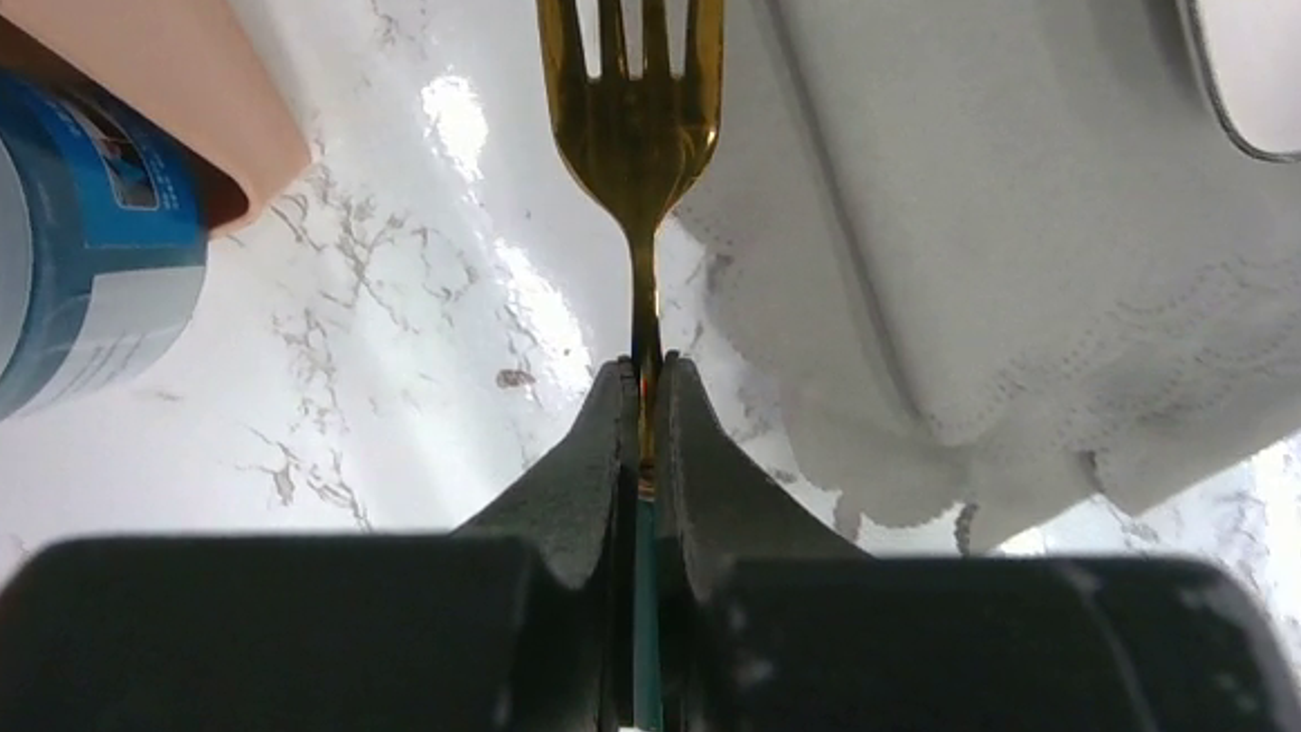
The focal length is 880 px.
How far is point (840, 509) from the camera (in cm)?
24.9
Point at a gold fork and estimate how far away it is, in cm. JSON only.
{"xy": [634, 137], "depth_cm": 12.8}
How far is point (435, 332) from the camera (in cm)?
23.6
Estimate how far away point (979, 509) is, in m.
0.257
